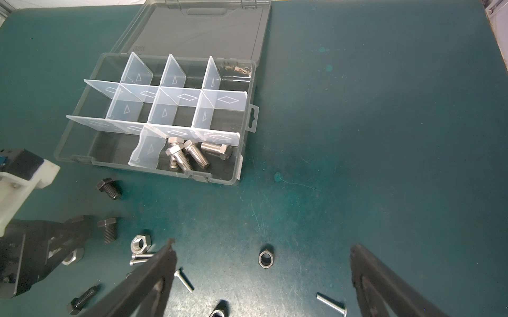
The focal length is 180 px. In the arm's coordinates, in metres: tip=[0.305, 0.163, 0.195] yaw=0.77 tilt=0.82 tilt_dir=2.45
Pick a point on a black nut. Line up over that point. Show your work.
Black nut: at (266, 259)
Going straight down, the gripper lands at: (274, 232)
Offset right in the picture ≈ -0.013 m
Offset up in the picture ≈ -0.033 m
Picture right, in the arm's axes = (cos(yaw), sin(yaw)) = (cos(0.77), sin(0.77)) = (0.718, 0.696)
Picture up, in the arm's axes = (-sin(yaw), cos(yaw)) = (-0.696, 0.718)
Move = offset right × picture right + offset up × picture up = -0.013 × (0.718, 0.696) + (-0.033) × (-0.696, 0.718) = (0.014, -0.033) m
Target = tip + move = (0.305, 0.163) + (0.014, -0.033) = (0.319, 0.130) m
Distance to move = √(0.014² + (-0.033)²) = 0.036 m
Lined up to begin with (within 0.02 m)? 0.036 ≥ 0.02, so no
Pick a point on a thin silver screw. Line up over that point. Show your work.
Thin silver screw: at (331, 303)
Going straight down, the gripper lands at: (274, 232)
Offset right in the picture ≈ 0.072 m
Offset up in the picture ≈ -0.081 m
Picture right, in the arm's axes = (cos(yaw), sin(yaw)) = (cos(0.77), sin(0.77)) = (0.718, 0.696)
Picture up, in the arm's axes = (-sin(yaw), cos(yaw)) = (-0.696, 0.718)
Move = offset right × picture right + offset up × picture up = 0.072 × (0.718, 0.696) + (-0.081) × (-0.696, 0.718) = (0.108, -0.008) m
Target = tip + move = (0.305, 0.163) + (0.108, -0.008) = (0.413, 0.155) m
Distance to move = √(0.108² + (-0.008)²) = 0.108 m
Lined up to begin with (within 0.02 m)? 0.108 ≥ 0.02, so no
